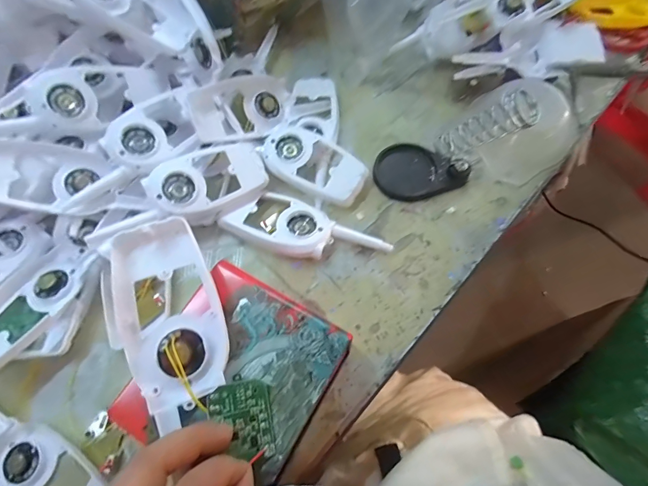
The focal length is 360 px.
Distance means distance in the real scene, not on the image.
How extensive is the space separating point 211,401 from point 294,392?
0.048m

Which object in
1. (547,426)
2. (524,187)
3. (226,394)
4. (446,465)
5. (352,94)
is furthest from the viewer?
(547,426)

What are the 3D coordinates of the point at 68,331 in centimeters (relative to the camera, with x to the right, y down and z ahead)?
(-22.0, 7.7, 31.1)

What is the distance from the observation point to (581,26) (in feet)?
1.267

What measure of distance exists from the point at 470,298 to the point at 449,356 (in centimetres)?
19.2

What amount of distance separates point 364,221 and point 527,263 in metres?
0.861

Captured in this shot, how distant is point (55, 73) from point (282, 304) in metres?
0.295

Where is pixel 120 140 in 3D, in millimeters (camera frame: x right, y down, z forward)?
(-183, -92, 325)

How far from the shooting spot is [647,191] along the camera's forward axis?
1103mm

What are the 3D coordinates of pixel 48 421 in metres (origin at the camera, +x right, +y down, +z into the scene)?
(-0.221, 0.143, 0.289)

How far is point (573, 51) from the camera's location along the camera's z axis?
390 millimetres

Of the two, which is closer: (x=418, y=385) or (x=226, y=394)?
(x=226, y=394)

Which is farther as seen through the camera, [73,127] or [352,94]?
[352,94]

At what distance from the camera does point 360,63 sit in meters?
0.434

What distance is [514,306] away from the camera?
1056mm

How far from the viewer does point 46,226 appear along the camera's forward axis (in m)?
0.350

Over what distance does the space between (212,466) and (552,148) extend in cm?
41.2

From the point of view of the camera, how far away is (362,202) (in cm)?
37.1

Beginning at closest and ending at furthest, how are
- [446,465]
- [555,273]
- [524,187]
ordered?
[446,465] < [524,187] < [555,273]

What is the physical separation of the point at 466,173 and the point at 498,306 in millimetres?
852

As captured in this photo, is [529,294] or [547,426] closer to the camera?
[547,426]

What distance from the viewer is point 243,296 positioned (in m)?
0.243

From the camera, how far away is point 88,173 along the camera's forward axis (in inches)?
12.88
